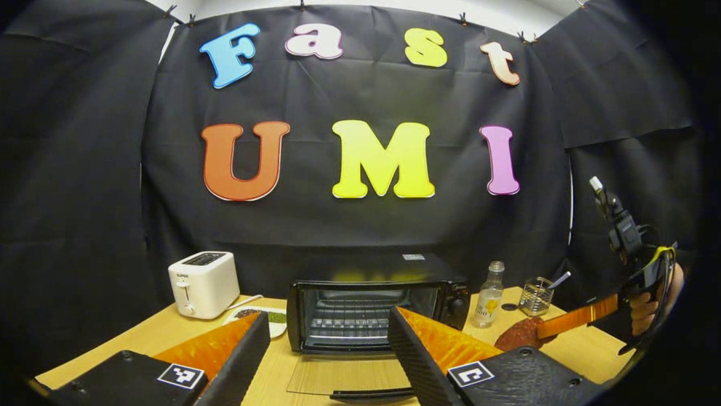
Query: I want the one farther from the camera, point (296,98) or point (383,387). Tell me briefly.
Result: Point (296,98) is further away.
Query: I want the one farther from the camera, point (442,283) or point (319,124). Tell me briefly.
Result: Point (319,124) is further away.
Query: depth from camera for point (529,250)
A rough figure will do. Tell me briefly.
Result: 88 centimeters from the camera.
Query: Give me the range from the camera to point (287,168). A rough figure will do. Tell me briefly.
Result: Looks like 78 centimeters.
Query: Is distance camera to point (435,166) smaller than 200 centimeters? (yes/no)
Result: yes
